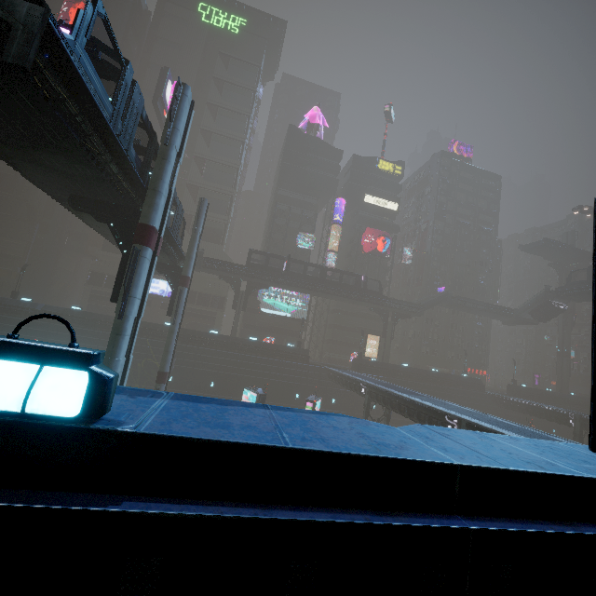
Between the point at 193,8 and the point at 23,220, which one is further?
the point at 193,8

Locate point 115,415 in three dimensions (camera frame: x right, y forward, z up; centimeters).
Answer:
(-123, 201, -79)

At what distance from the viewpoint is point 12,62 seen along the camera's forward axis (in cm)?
641

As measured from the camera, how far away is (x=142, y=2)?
64.0 m

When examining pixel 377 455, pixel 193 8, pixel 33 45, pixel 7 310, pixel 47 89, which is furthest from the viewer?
pixel 193 8

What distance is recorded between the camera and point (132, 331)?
49.8 ft

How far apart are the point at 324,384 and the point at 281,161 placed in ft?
143

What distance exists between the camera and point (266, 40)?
2566 inches

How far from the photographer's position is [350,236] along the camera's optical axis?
205 feet

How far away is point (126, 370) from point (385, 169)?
63722 millimetres

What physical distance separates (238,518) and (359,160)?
68752 mm

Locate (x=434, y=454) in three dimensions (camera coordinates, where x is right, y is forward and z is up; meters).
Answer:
(1.10, 2.39, -1.26)

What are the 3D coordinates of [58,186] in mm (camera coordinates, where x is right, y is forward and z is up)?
(-11580, 14391, 5374)

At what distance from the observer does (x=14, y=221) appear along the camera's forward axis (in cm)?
4919

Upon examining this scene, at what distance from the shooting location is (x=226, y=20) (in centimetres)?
6322

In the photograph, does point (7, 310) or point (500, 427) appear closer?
point (500, 427)

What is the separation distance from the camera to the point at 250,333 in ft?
175

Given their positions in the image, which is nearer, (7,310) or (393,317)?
(7,310)

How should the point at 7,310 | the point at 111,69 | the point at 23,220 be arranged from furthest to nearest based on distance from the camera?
the point at 23,220, the point at 7,310, the point at 111,69

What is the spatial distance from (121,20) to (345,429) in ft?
287

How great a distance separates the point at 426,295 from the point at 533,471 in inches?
2303

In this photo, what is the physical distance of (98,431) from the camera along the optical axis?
1.76m

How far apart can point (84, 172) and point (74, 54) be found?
16.1 feet
